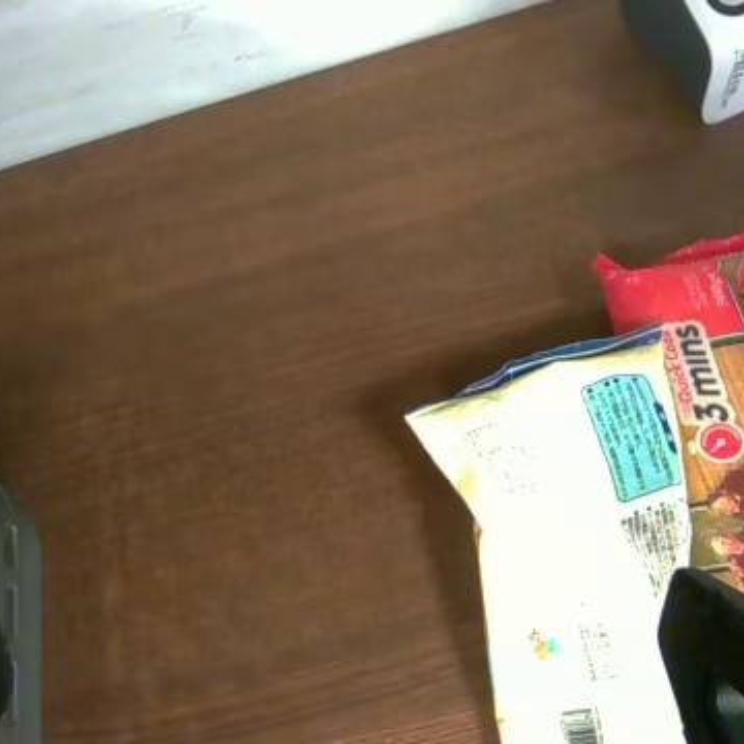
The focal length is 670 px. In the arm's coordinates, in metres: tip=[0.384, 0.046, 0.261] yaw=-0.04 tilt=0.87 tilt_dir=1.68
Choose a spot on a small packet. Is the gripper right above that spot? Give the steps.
Small packet: pixel (550, 443)
Spot straight below the gripper: (426, 647)
Offset right in the image: about 0.067 m
Offset up in the image: about 0.092 m
Image right, in the arm's axes = (cos(yaw), sin(yaw)) = (cos(-0.04), sin(-0.04)) = (0.999, -0.040)
Image up, in the arm's axes = (-sin(yaw), cos(yaw)) = (0.040, 0.999)
Move = offset right * image right + offset up * image up = 0.067 * (0.999, -0.040) + 0.092 * (0.040, 0.999) = (0.071, 0.089) m
Target = tip + move = (0.384, 0.046) + (0.071, 0.089) = (0.455, 0.135) m
Length of the move = sqrt(0.071^2 + 0.089^2) = 0.114 m
Lined up (within 0.02 m)? 0.114 >= 0.02, so no
